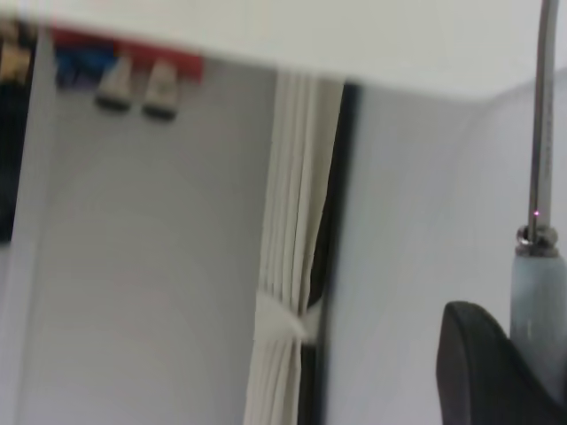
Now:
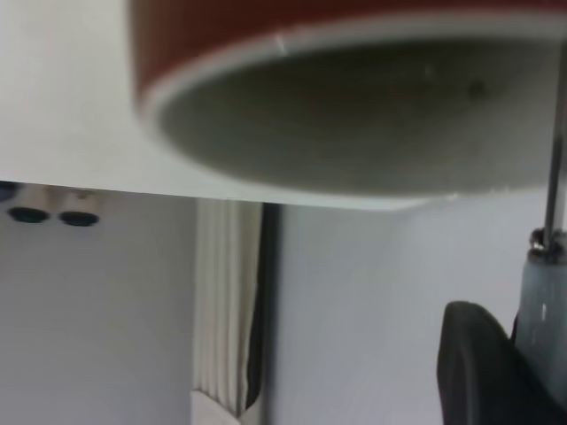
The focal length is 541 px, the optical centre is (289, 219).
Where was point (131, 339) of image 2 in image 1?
[201, 233]
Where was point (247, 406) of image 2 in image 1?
[309, 306]
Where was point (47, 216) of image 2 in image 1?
[129, 107]
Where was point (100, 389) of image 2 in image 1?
[171, 275]
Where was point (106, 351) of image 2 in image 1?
[178, 242]
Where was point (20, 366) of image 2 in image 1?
[101, 246]
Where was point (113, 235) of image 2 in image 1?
[190, 132]
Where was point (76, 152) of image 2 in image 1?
out of view
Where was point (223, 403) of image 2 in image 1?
[286, 301]
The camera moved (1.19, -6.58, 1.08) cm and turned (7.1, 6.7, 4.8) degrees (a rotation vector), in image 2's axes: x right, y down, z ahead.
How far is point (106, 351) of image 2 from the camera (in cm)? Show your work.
Same point in image 1: (178, 242)
Lens distortion: small
Without the rotation = (178, 242) rotated by (-7.1, -6.7, -4.8) degrees = (113, 324)
Parallax in y = 324 − 351 = -27 px
Pixels from centre = 324 − 219 = 105 px
Depth = (focal length × move down − pixels from centre × move ahead) ÷ parallax = (541 × (-6.58) − 105 × 1.08) ÷ (-27) = (-3559.78 − 113.4) ÷ (-27) = -3673.18 ÷ (-27) = 136.0 cm
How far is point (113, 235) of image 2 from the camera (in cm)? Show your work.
Same point in image 1: (190, 132)
Lens distortion: small
Without the rotation = (190, 132) rotated by (-7.1, -6.7, -4.8) degrees = (120, 210)
Parallax in y = 210 − 235 = -25 px
Pixels from centre = 210 − 219 = -9 px
Depth = (focal length × move down − pixels from centre × move ahead) ÷ parallax = (541 × (-6.58) − (-9) × 1.08) ÷ (-25) = (-3559.78 − (-9.72)) ÷ (-25) = -3550.06 ÷ (-25) = 142.0 cm
